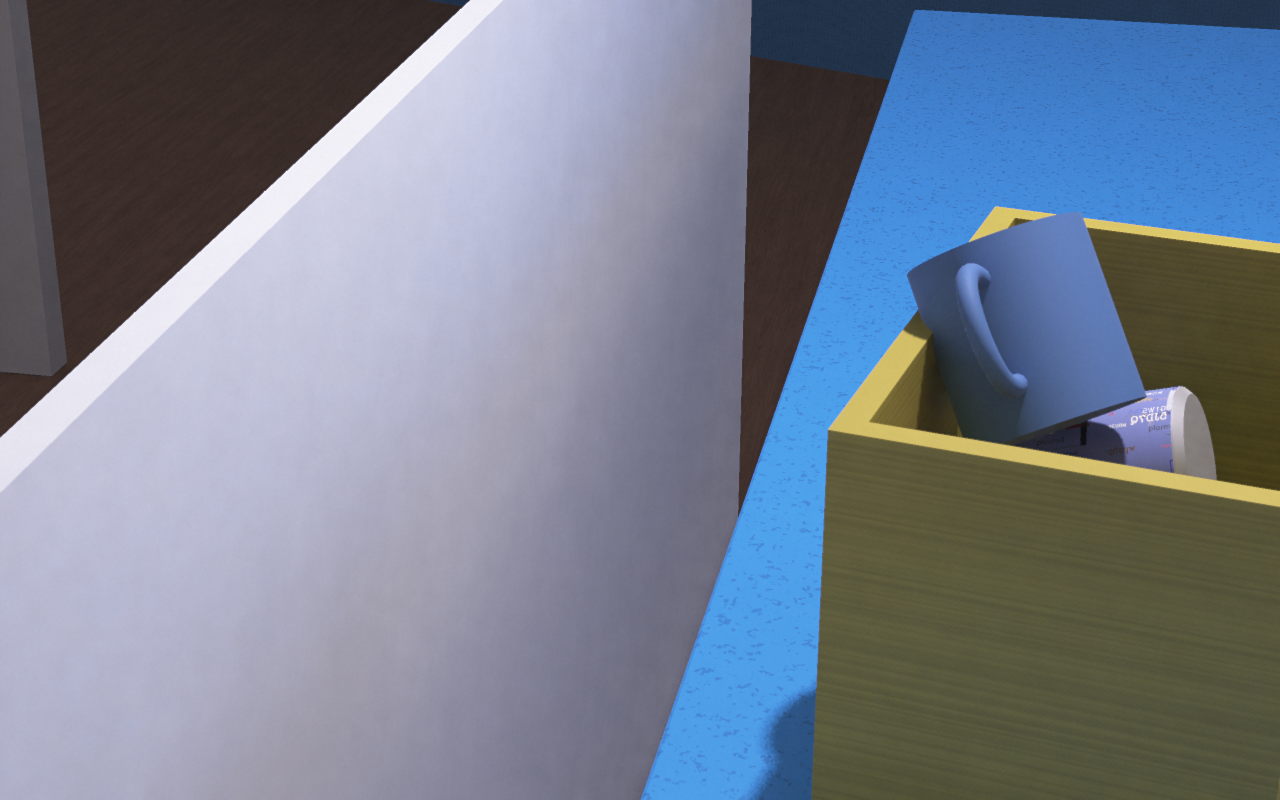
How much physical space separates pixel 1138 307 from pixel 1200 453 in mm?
116

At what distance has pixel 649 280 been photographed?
6.500 feet

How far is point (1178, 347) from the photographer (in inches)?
45.65

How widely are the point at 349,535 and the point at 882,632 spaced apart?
1.109 feet

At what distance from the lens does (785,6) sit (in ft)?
17.190

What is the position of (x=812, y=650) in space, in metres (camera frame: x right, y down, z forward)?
(0.093, 0.135, 1.189)

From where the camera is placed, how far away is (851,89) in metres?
5.089

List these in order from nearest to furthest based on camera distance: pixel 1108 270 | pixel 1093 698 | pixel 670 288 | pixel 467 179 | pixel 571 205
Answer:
pixel 1093 698 < pixel 1108 270 < pixel 467 179 < pixel 571 205 < pixel 670 288

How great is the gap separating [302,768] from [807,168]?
139.71 inches

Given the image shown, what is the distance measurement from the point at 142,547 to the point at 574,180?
78.8 cm

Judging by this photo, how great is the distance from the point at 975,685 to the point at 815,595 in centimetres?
29.7

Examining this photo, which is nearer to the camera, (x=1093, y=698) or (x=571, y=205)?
(x=1093, y=698)

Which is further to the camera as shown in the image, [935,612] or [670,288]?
[670,288]

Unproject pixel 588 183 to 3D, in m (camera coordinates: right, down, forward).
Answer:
(-0.039, -0.165, 1.689)

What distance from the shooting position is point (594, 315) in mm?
1755

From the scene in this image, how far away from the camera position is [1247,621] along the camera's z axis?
891mm

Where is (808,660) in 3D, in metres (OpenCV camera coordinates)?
(0.090, 0.139, 1.180)

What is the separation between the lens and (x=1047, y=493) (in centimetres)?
90.2

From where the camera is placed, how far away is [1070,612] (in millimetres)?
919

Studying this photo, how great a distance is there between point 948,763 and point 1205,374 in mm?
303

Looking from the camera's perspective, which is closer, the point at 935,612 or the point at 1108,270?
the point at 935,612

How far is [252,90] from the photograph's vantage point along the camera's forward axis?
5.059m

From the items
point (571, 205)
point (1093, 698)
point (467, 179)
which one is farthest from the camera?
point (571, 205)
